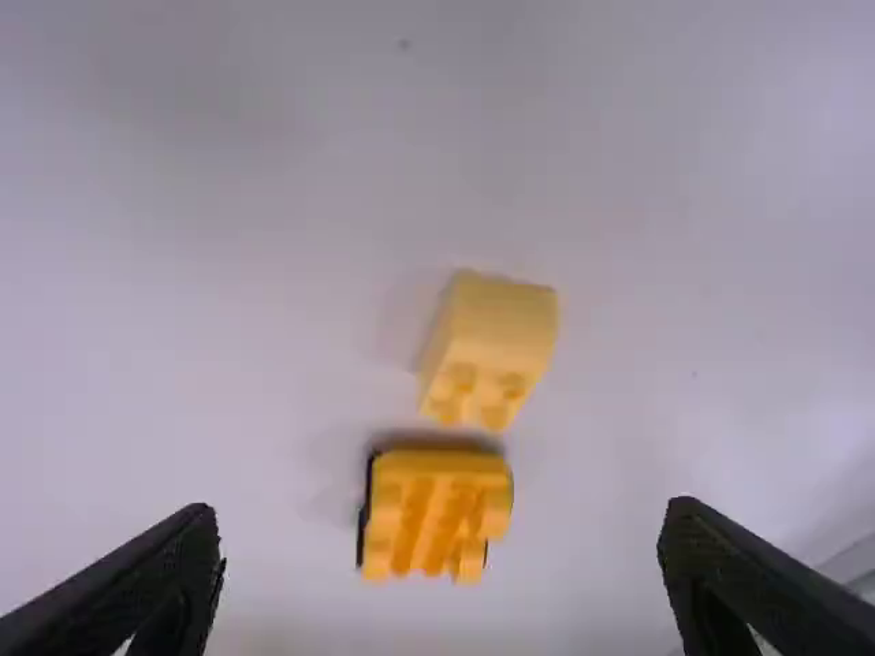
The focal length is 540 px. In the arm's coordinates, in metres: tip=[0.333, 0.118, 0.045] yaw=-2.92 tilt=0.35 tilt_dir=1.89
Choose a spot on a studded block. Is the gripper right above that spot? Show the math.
Studded block: at (498, 328)
Spot straight below the gripper: (431, 253)
Gap right in the picture ≈ 0.019 m
Gap up in the picture ≈ -0.018 m
Picture right, in the arm's axes = (cos(yaw), sin(yaw)) = (cos(-2.92), sin(-2.92)) = (-0.976, -0.220)
Picture up, in the arm's axes = (-sin(yaw), cos(yaw)) = (0.220, -0.976)
Move = gap right × picture right + gap up × picture up = 0.019 × (-0.976, -0.220) + (-0.018) × (0.220, -0.976) = (-0.023, 0.013) m
Goal = tip + move = (0.333, 0.118) + (-0.023, 0.013) = (0.310, 0.131) m
Distance to move = √((-0.023)² + 0.013²) = 0.026 m
Lined up (within 0.02 m)? 0.026 ≥ 0.02, so no
